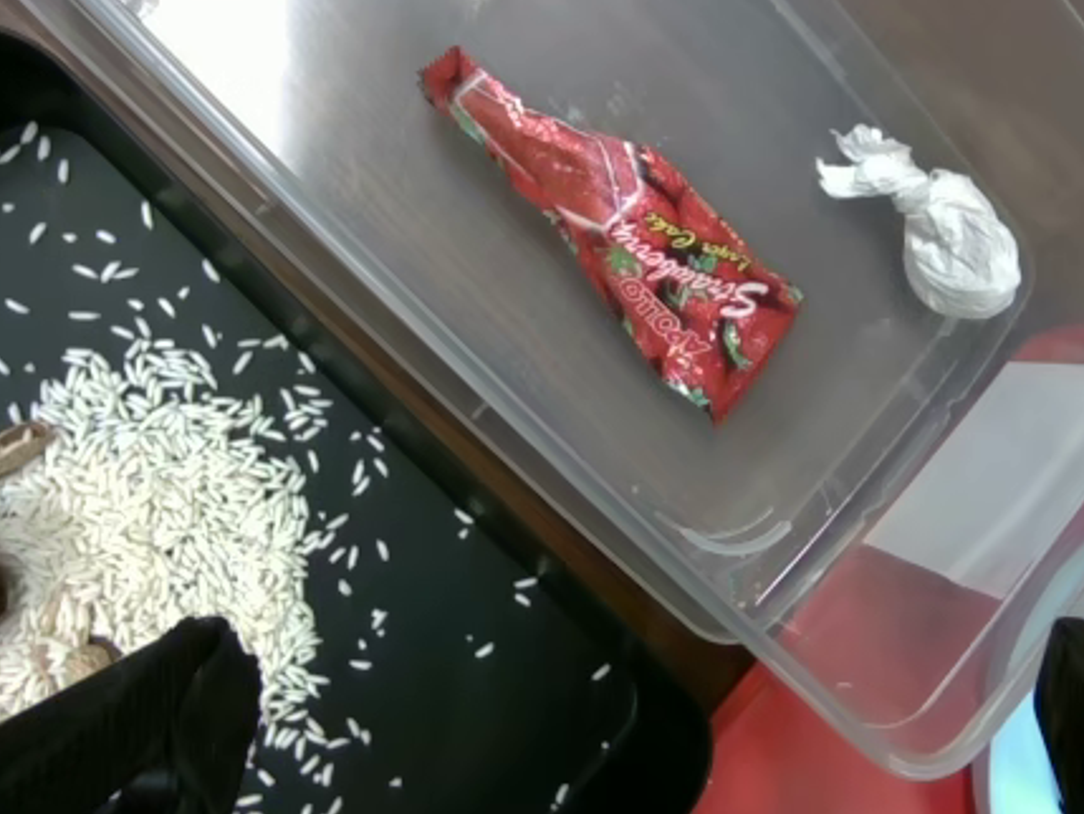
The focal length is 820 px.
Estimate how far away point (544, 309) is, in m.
0.257
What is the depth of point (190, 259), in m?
0.227
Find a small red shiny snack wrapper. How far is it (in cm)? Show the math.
Position in the image: (706, 307)
Edge pixels: (446, 55), (761, 365)
Size in the image = √((761 − 446)² + (365 − 55)²) = 442 px
Physical size ≈ 13.4 cm
Depth = focal length × physical size / size in the image = 820 × 13.4 / 442 = 24.9 cm
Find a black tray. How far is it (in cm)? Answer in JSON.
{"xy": [504, 726], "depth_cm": 24.8}
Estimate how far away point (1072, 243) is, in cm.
27.8
